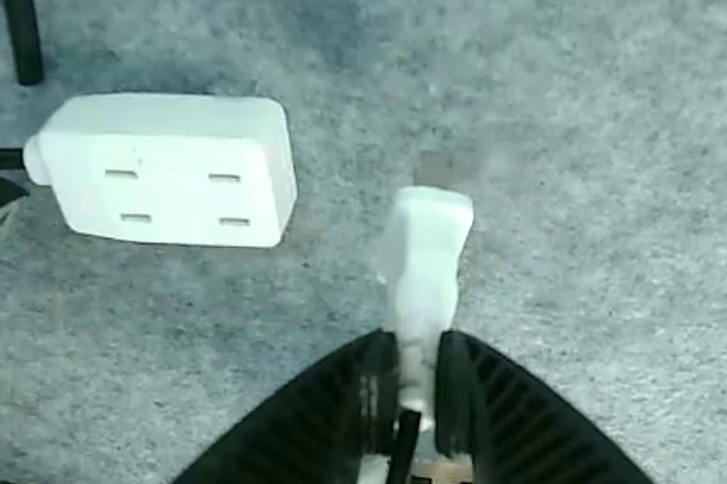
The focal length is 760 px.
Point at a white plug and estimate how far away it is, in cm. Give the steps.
Position in the image: (150, 168)
Edges: (24, 162), (292, 174)
Size in pixels = sqrt((292 - 24)^2 + (174 - 162)^2) = 268 px
Real size: about 5.6 cm
Distance from the camera = focal length * real size / size in pixels = 760 * 5.6 / 268 = 15.9 cm
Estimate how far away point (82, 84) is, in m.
0.169
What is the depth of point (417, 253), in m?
0.133
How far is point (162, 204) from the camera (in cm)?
16.5
